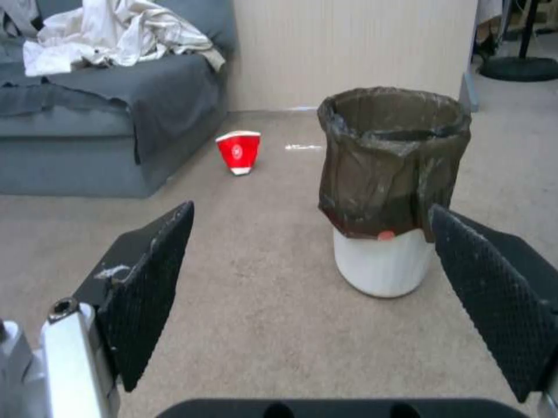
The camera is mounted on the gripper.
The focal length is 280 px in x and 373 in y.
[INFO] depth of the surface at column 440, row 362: 421 mm
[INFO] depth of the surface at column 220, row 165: 1046 mm
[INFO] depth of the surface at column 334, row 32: 1318 mm
